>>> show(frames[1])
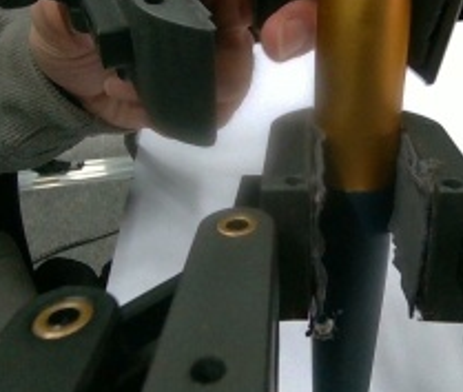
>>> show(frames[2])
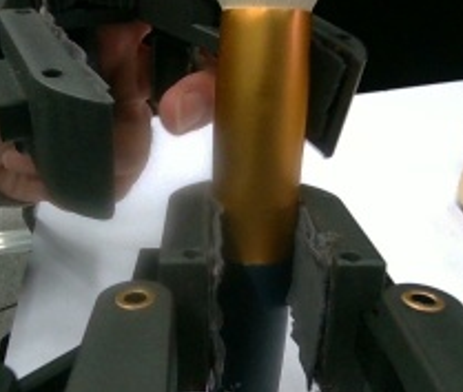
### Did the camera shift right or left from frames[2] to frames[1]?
Left

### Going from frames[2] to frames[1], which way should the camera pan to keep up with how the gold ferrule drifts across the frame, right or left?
Right

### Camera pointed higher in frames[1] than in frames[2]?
No

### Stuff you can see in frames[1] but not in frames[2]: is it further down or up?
Down

